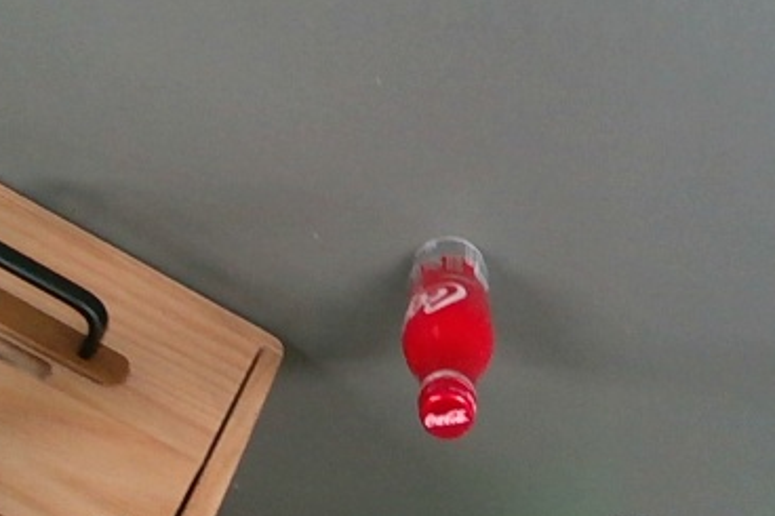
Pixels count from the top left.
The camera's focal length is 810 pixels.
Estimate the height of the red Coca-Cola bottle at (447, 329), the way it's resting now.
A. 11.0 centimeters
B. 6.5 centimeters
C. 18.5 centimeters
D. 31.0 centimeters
C.
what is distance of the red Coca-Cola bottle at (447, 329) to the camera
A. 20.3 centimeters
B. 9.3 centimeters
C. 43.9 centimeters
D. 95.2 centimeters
C.
